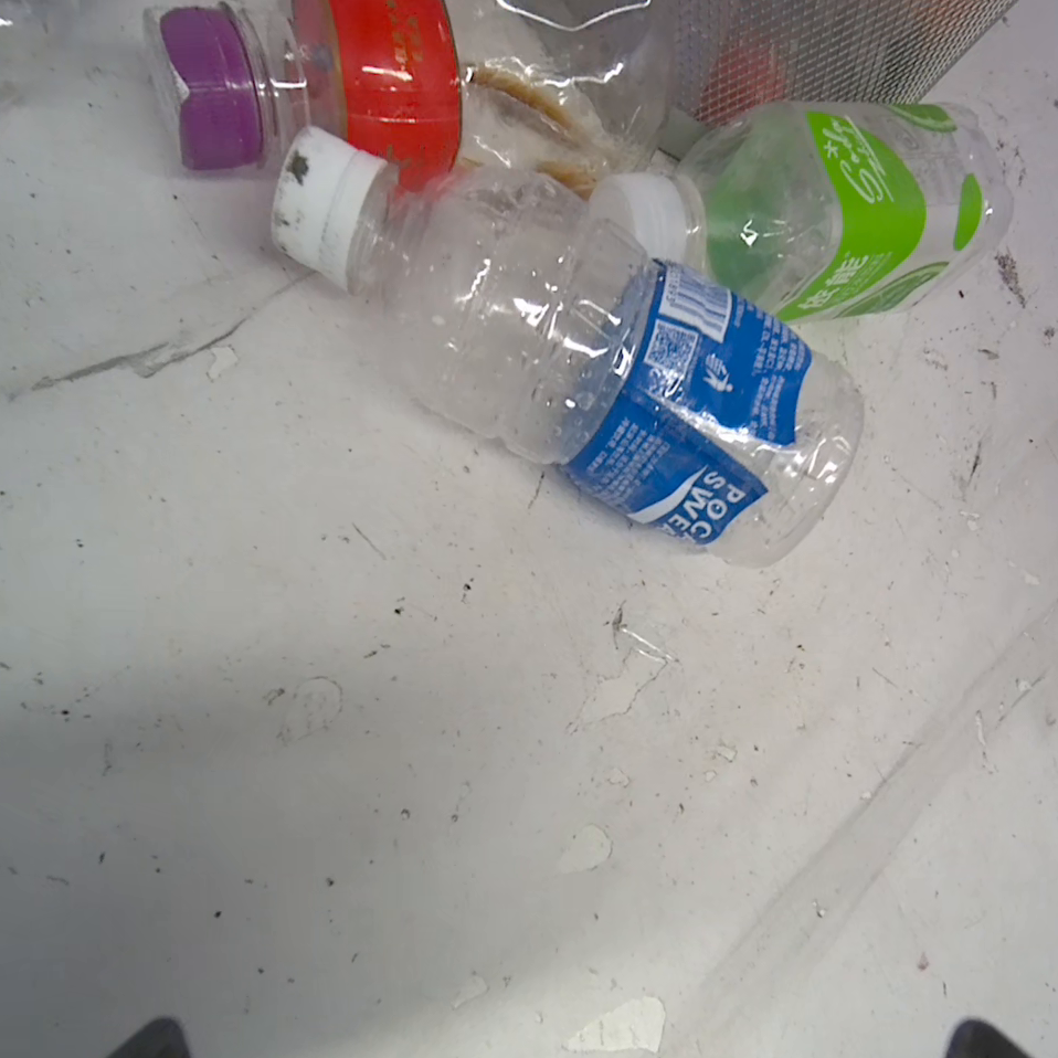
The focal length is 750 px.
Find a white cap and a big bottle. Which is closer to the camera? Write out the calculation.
White cap: pixel (326, 171), depth ≈ 18.3 cm
Big bottle: pixel (525, 80), depth ≈ 26.6 cm
Depths: 18.3 < 26.6
Answer: white cap
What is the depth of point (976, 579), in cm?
30.5
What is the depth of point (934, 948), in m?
0.255
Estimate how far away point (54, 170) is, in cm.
20.0
